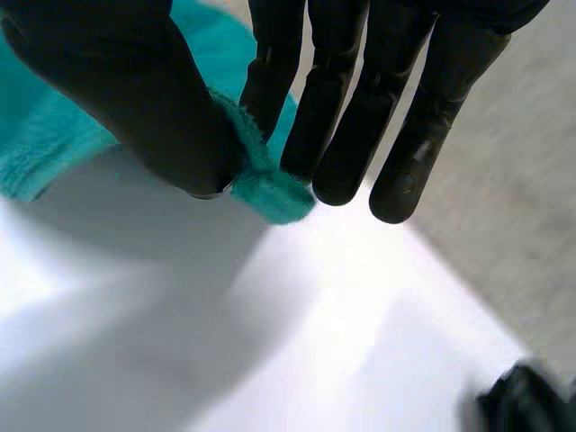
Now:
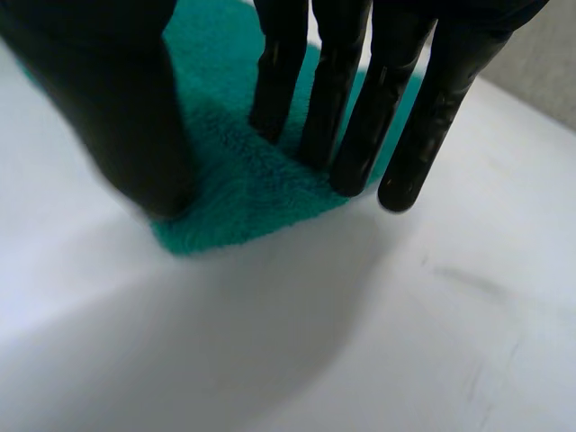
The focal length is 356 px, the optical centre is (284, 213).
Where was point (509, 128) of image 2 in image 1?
[321, 210]
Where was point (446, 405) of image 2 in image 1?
out of view
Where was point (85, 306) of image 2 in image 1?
out of view
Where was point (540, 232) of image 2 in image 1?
[275, 323]
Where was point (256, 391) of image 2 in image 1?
out of view
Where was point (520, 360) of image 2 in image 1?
out of view
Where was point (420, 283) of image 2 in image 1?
[86, 381]
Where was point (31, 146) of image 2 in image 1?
out of view
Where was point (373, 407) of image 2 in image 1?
out of view
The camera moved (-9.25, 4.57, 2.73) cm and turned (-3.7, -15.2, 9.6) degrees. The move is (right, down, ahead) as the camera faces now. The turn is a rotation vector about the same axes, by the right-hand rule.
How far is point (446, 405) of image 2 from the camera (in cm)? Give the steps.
Same point in image 1: out of view, so can't triangulate
Estimated depth ~ 11.9 cm
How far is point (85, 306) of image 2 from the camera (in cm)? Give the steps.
Same point in image 1: out of view, so can't triangulate
Estimated depth ~ 10.2 cm
